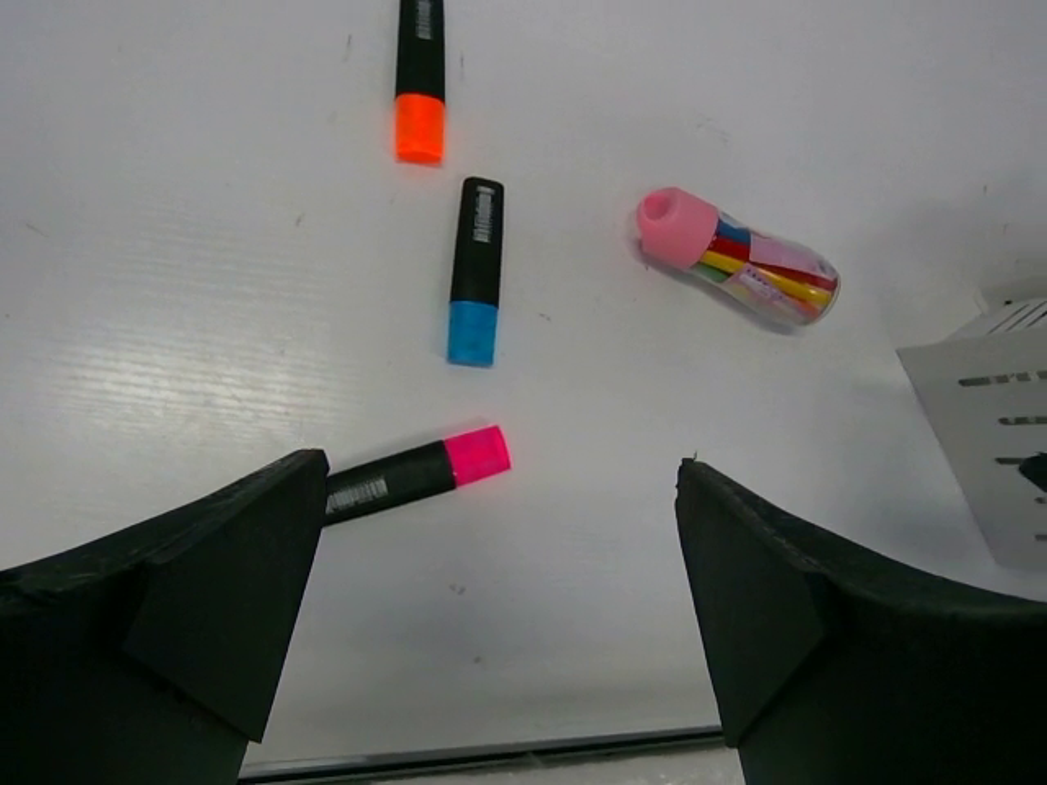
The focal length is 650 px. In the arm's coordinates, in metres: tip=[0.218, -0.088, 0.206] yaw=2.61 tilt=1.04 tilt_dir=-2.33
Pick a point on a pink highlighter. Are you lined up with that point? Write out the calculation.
Pink highlighter: pixel (417, 471)
Spot straight below the gripper: (378, 469)
Offset right in the picture: about 0.019 m
Offset up in the picture: about -0.001 m
Picture right, in the arm's axes = (cos(yaw), sin(yaw)) = (cos(2.61), sin(2.61)) = (-0.862, 0.507)
Picture up, in the arm's axes = (-sin(yaw), cos(yaw)) = (-0.507, -0.862)
Move = offset right * picture right + offset up * picture up = 0.019 * (-0.862, 0.507) + (-0.001) * (-0.507, -0.862) = (-0.016, 0.010) m
Target = tip + move = (0.218, -0.088) + (-0.016, 0.010) = (0.202, -0.078) m
Distance to move = sqrt((-0.016)^2 + 0.010^2) = 0.019 m
Lined up (within 0.02 m)? 0.019 < 0.02, so yes
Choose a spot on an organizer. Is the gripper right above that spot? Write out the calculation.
Organizer: pixel (982, 426)
Spot straight below the gripper: (378, 469)
Offset right in the picture: about 0.402 m
Offset up in the picture: about 0.032 m
Picture right, in the arm's axes = (cos(yaw), sin(yaw)) = (cos(2.61), sin(2.61)) = (-0.862, 0.507)
Picture up, in the arm's axes = (-sin(yaw), cos(yaw)) = (-0.507, -0.862)
Move = offset right * picture right + offset up * picture up = 0.402 * (-0.862, 0.507) + 0.032 * (-0.507, -0.862) = (-0.363, 0.176) m
Target = tip + move = (0.218, -0.088) + (-0.363, 0.176) = (-0.145, 0.088) m
Distance to move = sqrt((-0.363)^2 + 0.176^2) = 0.403 m
Lined up (within 0.02 m)? 0.403 >= 0.02, so no
